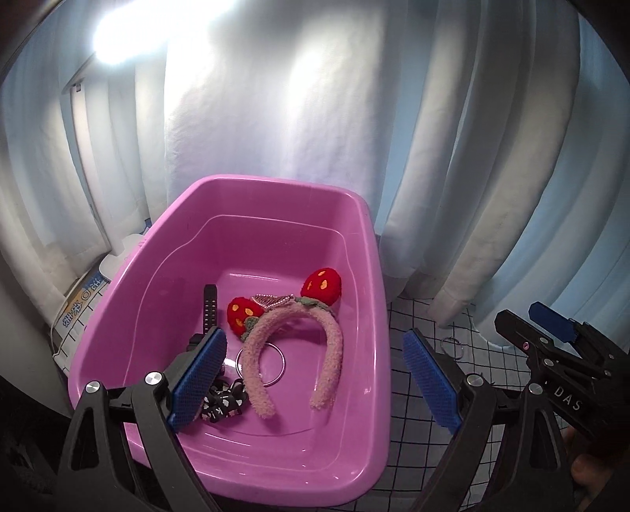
### distance camera the surface at <307, 273>
Answer in a sentence.
I'd say 0.42 m.

### In this image, which is closer: the surface at <207, 166> or the surface at <156, 364>? Tell me briefly.
The surface at <156, 364>, I think.

### Estimate the distance from the camera to the surface at <280, 270>. Tell me briefly.
Roughly 0.43 m from the viewpoint.

### From where this photo was taken, how far away is the surface at <340, 99>? Tell me briefly.
0.24 m, roughly.

### Distance of the surface at <332, 370> from the lens? Tell me briefly.
Close to 0.24 m.

### Camera-to-surface at <169, 396> range? Answer in a sentence.
Its depth is about 0.06 m.

### How far is the surface at <156, 364> to the surface at <307, 273>? Answer in a sentence.
I'd say 0.28 m.

### distance the surface at <340, 99> and the surface at <169, 396>
Answer in a sentence.
It comes to 0.30 m.

